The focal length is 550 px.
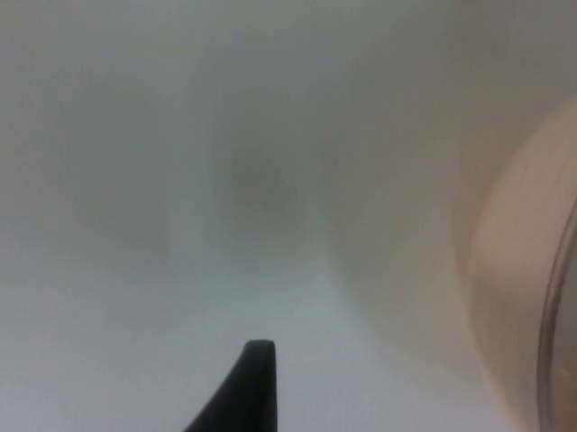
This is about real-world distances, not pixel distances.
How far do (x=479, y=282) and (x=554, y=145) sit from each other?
5.4cm

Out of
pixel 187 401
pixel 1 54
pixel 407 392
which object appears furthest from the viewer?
pixel 407 392

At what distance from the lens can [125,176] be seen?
0.15m

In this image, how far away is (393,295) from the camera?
0.18 m

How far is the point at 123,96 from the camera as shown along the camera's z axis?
15.2 cm

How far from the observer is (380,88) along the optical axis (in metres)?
0.17

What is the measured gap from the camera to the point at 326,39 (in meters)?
0.17

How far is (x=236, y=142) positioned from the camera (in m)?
0.16

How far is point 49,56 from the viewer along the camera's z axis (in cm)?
14.6

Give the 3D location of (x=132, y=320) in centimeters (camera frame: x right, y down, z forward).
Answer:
(-4.7, 2.8, 16.2)

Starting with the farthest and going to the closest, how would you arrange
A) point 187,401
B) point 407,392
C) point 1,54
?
point 407,392, point 187,401, point 1,54

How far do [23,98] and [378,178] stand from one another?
0.10 m

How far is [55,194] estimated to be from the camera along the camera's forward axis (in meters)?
0.15

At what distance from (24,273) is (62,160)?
0.03m

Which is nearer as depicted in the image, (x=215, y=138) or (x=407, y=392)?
(x=215, y=138)

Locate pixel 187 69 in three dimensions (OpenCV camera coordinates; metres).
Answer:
(-0.029, -0.044, 0.156)

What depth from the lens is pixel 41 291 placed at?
0.15m

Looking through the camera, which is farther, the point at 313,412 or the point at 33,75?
the point at 313,412

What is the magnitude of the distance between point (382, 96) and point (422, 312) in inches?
2.91

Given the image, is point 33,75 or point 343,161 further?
point 343,161

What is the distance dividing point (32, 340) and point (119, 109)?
0.07 metres

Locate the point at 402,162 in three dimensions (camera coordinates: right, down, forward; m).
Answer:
(0.036, -0.021, 0.179)

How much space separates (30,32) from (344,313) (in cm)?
12.2
